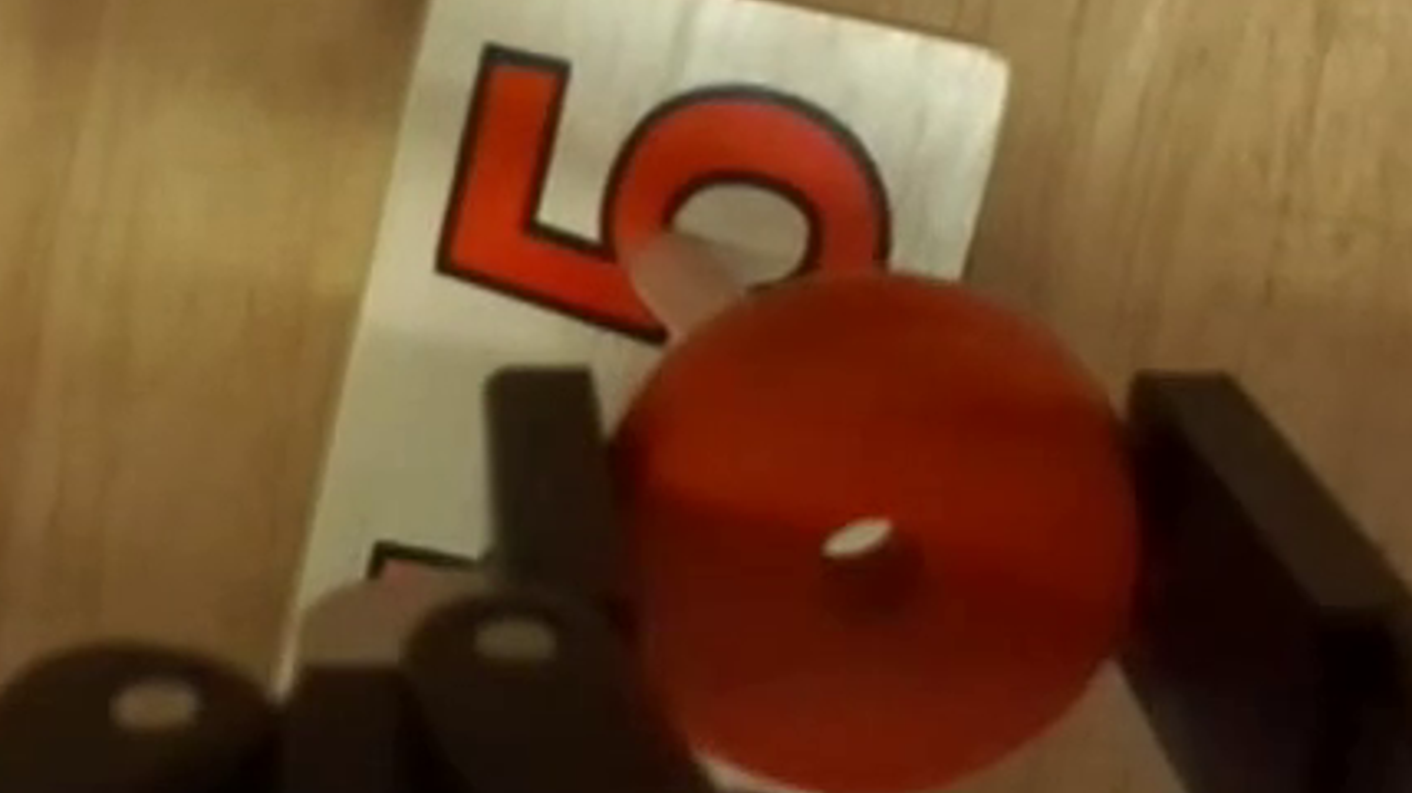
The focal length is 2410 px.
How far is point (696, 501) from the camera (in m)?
0.161
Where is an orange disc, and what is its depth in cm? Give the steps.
Pixel: (870, 452)
Edges: (845, 277), (918, 788)
Size in pixels = sqrt((918 - 845)^2 + (788 - 277)^2) = 516 px
Physical size: about 3.5 cm
Distance from the camera = focal length * physical size / size in pixels = 2410 * 3.5 / 516 = 16.3 cm
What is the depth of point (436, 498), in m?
0.231
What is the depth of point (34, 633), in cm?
23.4
